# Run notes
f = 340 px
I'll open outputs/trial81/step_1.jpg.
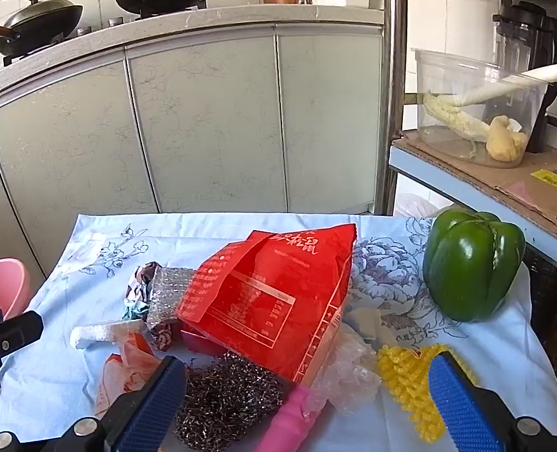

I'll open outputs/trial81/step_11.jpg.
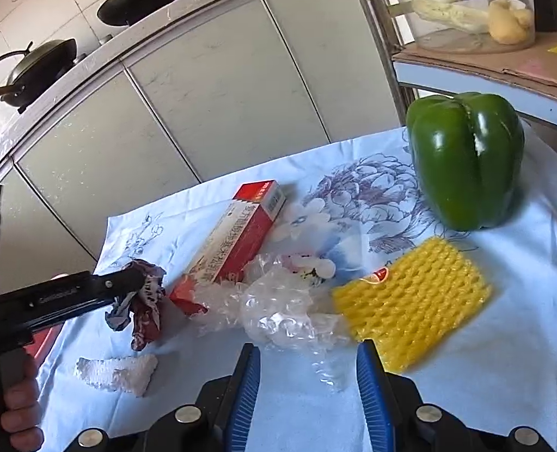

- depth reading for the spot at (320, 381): 17 centimetres.
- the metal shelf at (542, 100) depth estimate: 24 centimetres.
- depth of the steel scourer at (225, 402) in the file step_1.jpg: 18 centimetres.
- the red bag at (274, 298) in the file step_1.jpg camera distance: 17 centimetres.
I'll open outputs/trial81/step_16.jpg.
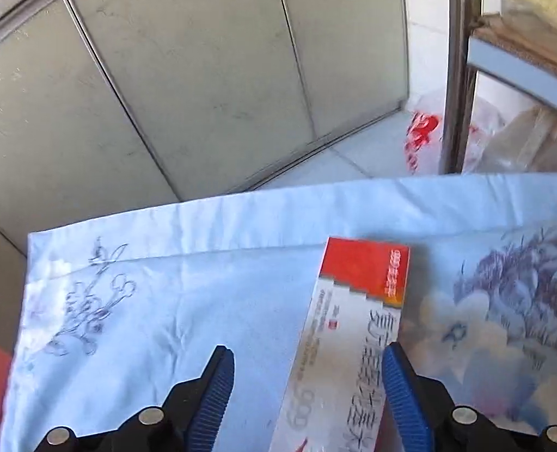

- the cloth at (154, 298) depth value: 19 centimetres.
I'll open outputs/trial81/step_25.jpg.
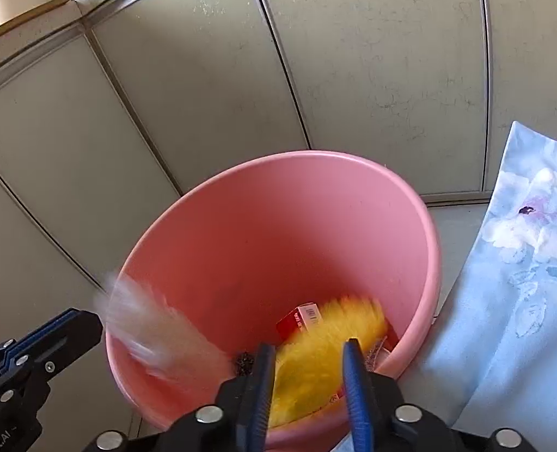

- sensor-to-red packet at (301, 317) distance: 30 centimetres.
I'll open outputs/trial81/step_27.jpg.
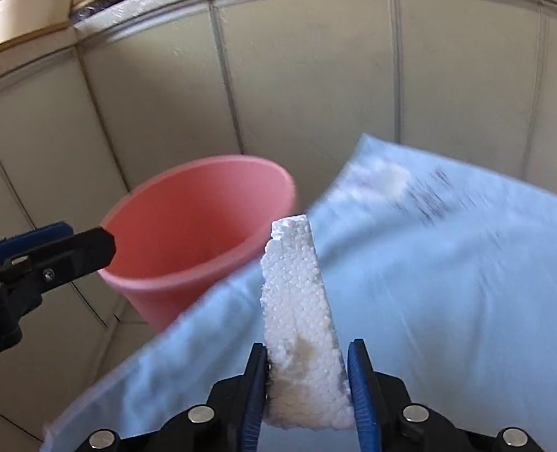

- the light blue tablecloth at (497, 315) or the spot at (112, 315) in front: The light blue tablecloth at (497, 315).
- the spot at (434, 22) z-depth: 59 centimetres.
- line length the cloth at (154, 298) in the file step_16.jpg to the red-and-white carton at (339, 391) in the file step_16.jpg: 13 centimetres.
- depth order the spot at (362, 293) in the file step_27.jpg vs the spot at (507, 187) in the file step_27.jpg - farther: The spot at (507, 187) in the file step_27.jpg.
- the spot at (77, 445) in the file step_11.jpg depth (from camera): 6 centimetres.
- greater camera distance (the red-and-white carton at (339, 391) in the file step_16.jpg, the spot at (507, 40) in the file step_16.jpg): The spot at (507, 40) in the file step_16.jpg.
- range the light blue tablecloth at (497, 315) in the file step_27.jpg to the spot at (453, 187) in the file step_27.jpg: 15 centimetres.
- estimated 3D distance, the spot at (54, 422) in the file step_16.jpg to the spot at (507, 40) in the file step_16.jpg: 51 centimetres.
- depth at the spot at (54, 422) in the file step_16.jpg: 15 centimetres.
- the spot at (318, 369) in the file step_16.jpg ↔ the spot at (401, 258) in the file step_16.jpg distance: 6 centimetres.
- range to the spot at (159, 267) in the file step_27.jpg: 44 centimetres.
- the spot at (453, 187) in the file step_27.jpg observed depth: 30 centimetres.
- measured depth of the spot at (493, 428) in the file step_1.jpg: 6 centimetres.
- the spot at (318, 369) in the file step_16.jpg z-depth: 12 centimetres.
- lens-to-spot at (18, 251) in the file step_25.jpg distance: 42 centimetres.
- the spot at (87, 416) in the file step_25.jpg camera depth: 49 centimetres.
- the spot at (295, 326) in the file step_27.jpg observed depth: 13 centimetres.
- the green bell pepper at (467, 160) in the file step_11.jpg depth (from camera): 16 centimetres.
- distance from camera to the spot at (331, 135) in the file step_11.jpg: 101 centimetres.
